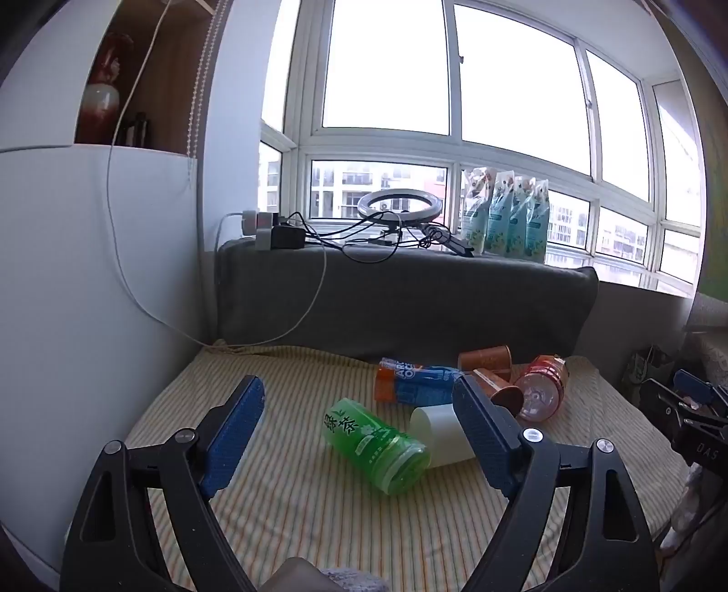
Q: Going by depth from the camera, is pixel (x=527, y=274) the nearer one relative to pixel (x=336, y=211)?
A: Yes.
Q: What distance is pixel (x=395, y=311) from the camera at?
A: About 0.51 meters.
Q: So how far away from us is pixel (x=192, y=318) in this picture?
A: About 0.50 meters.
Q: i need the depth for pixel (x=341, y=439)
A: About 0.27 meters.
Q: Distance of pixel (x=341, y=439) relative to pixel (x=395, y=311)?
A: About 0.28 meters.
